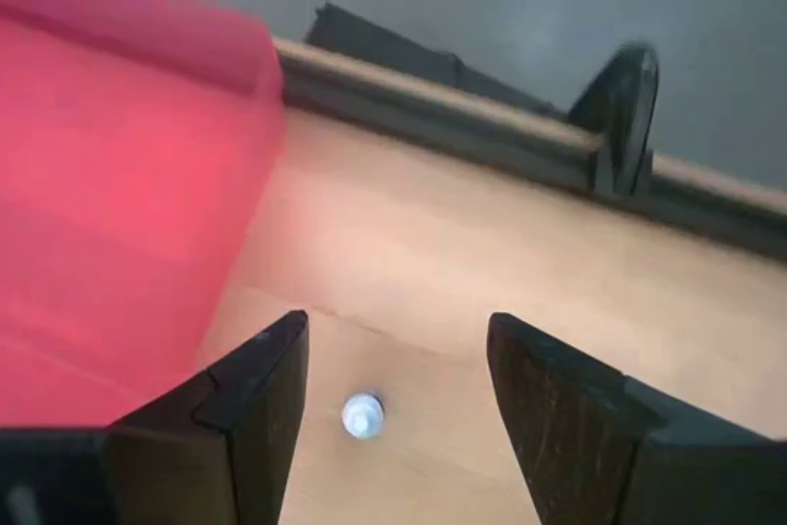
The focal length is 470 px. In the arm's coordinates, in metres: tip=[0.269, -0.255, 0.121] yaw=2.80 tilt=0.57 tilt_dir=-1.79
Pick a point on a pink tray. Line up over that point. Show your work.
Pink tray: at (88, 111)
Where the gripper would land: (398, 353)
Gap right in the picture ≈ -0.180 m
Gap up in the picture ≈ 0.139 m
Picture right, in the arm's axes = (cos(yaw), sin(yaw)) = (cos(2.80), sin(2.80)) = (-0.942, 0.335)
Picture up, in the arm's axes = (-sin(yaw), cos(yaw)) = (-0.335, -0.942)
Move = gap right · picture right + gap up · picture up = -0.180 · (-0.942, 0.335) + 0.139 · (-0.335, -0.942) = (0.123, -0.191) m
Goal = tip + move = (0.269, -0.255) + (0.123, -0.191) = (0.392, -0.446) m
Length of the move = √(0.123² + (-0.191)²) = 0.227 m
Lined up already (within 0.02 m)? 0.227 ≥ 0.02, so no
